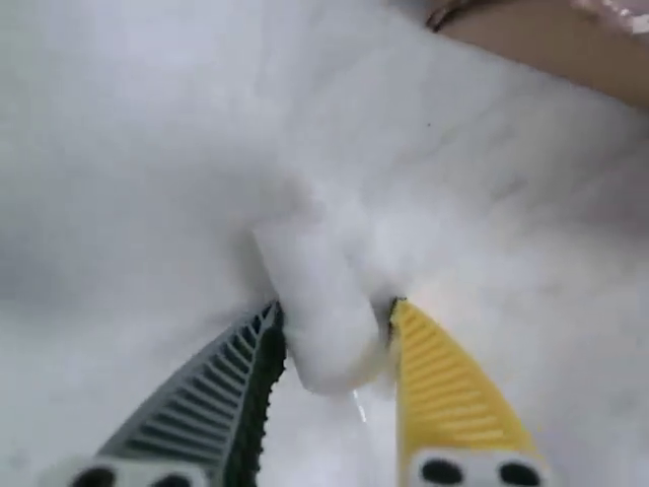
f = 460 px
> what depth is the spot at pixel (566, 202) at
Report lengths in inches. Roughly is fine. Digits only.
5
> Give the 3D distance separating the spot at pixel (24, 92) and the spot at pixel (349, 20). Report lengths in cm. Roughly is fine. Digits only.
8
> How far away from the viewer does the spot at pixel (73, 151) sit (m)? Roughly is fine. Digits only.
0.11
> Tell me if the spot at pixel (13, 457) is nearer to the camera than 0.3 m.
Yes.
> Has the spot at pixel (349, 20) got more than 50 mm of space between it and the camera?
Yes.
